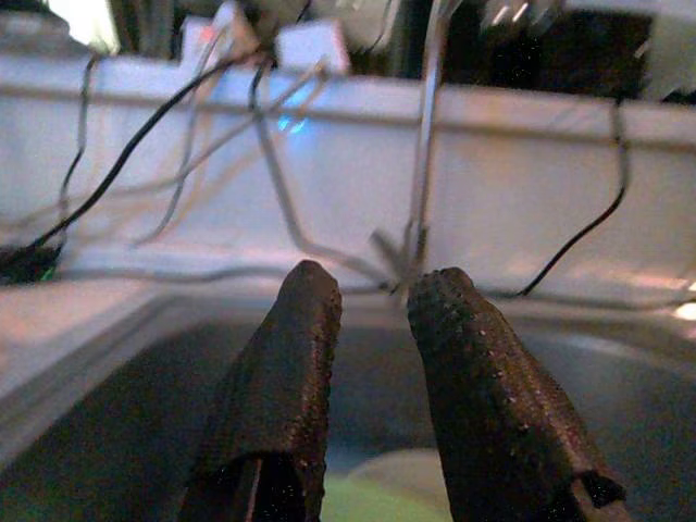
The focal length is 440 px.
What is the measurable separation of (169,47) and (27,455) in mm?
457

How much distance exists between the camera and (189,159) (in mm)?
487

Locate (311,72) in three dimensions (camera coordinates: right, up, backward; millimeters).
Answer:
(-37, 190, -451)

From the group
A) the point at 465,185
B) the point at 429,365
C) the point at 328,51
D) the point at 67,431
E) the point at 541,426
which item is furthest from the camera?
the point at 465,185

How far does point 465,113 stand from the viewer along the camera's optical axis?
18.89 inches

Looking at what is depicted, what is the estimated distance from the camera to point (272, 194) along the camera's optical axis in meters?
0.505

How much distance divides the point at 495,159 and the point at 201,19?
38.0cm

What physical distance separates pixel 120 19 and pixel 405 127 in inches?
13.89

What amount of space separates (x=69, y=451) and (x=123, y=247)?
311 mm

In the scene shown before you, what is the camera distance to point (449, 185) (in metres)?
0.516

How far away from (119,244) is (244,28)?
286 millimetres

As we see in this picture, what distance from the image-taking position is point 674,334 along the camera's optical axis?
447 millimetres

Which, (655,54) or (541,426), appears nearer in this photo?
(541,426)

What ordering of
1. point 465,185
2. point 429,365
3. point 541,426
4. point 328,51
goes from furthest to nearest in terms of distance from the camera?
point 465,185
point 328,51
point 429,365
point 541,426

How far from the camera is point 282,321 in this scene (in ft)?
0.247

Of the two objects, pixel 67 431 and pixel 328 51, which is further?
pixel 328 51

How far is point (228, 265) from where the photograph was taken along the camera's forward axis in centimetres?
51.5

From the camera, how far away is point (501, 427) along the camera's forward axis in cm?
6.1

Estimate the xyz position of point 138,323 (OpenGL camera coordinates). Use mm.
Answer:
(-179, -59, -372)

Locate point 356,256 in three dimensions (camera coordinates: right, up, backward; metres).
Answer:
(0.011, -0.002, -0.526)

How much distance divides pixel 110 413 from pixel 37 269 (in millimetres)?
277

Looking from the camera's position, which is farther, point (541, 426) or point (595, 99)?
point (595, 99)

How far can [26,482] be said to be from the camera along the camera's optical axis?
0.212 m
